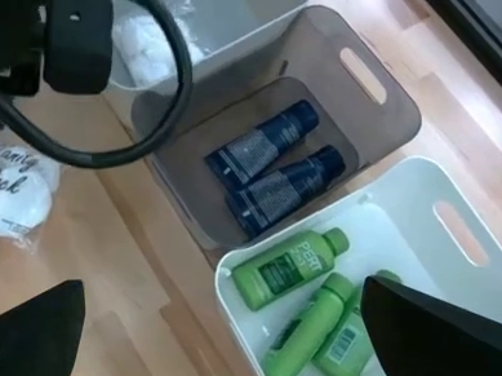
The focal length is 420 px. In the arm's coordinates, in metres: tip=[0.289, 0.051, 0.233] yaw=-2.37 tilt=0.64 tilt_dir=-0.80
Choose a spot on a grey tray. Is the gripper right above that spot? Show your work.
Grey tray: pixel (401, 110)
Spot straight below the gripper: (206, 337)
Offset right in the picture: about 0.154 m
Offset up in the picture: about 0.171 m
Picture right, in the arm's axes = (cos(yaw), sin(yaw)) = (cos(-2.37), sin(-2.37)) = (-0.717, -0.697)
Picture up, in the arm's axes = (-sin(yaw), cos(yaw)) = (0.697, -0.717)
Move = offset right * picture right + offset up * picture up = 0.154 * (-0.717, -0.697) + 0.171 * (0.697, -0.717) = (0.009, -0.230) m
Target = tip + move = (0.289, 0.051) + (0.009, -0.230) = (0.298, -0.179) m
Distance to move = sqrt(0.009^2 + (-0.230)^2) = 0.230 m
Lined up (within 0.02 m)? 0.230 >= 0.02, so no
